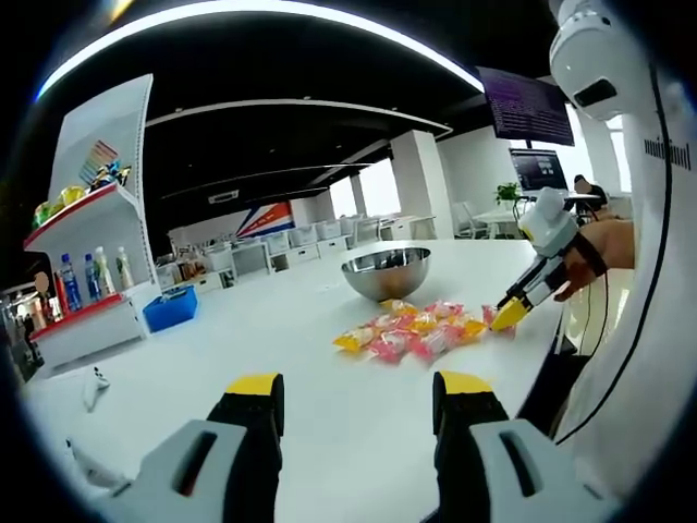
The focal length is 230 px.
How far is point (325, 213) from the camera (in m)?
6.171
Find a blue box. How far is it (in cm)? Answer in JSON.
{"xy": [170, 309], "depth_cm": 57.4}
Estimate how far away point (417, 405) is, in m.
0.196
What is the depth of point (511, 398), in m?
0.159
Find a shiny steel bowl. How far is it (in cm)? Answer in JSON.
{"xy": [393, 272], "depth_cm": 40.9}
